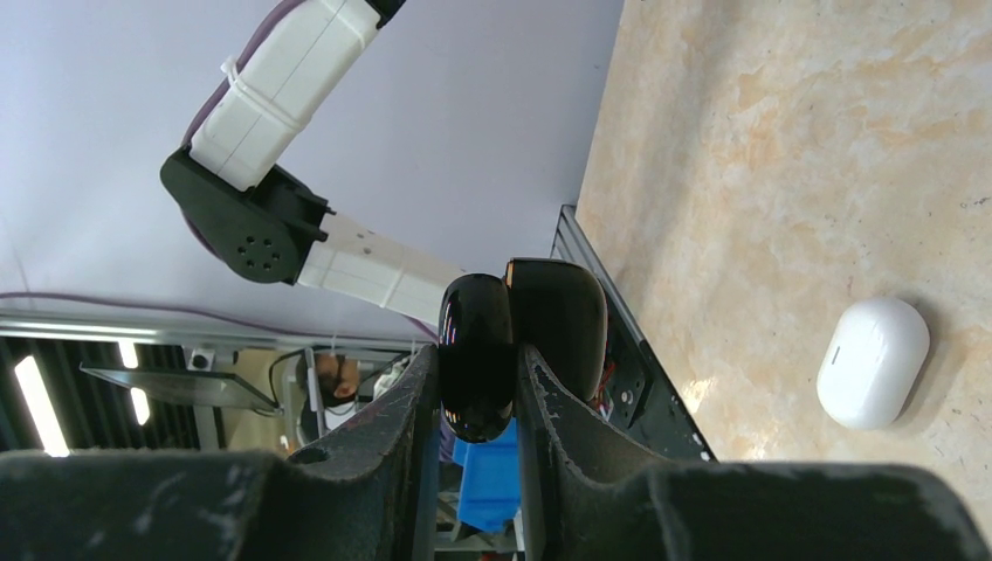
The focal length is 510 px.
1. What's the biggest dimension of the charging case?
a. 2 cm
b. 7 cm
c. 3 cm
d. 13 cm
b. 7 cm
2. Report the depth value at the charging case.
a. 34 cm
b. 23 cm
c. 15 cm
b. 23 cm
